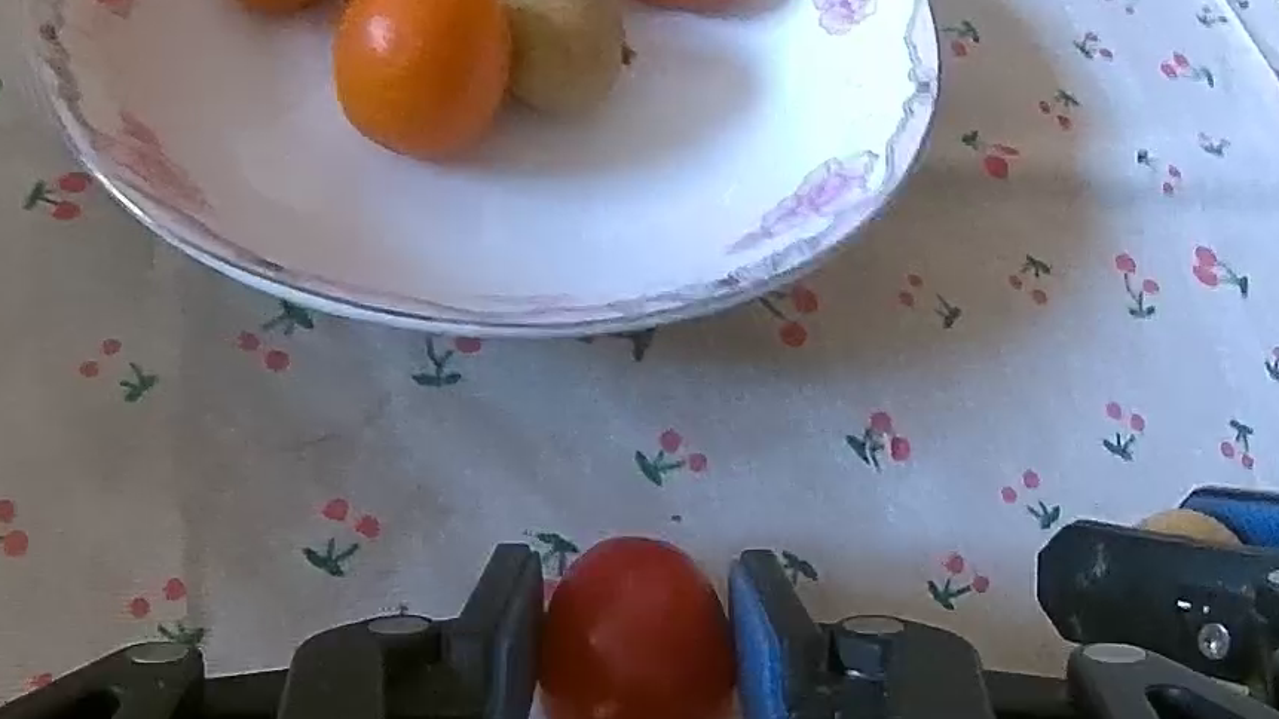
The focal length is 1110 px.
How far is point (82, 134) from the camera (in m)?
0.163
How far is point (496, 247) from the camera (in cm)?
20.4
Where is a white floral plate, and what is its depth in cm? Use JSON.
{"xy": [758, 131], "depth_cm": 23.1}
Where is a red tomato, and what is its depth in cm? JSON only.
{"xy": [633, 641], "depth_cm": 13.4}
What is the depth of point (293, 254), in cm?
18.6
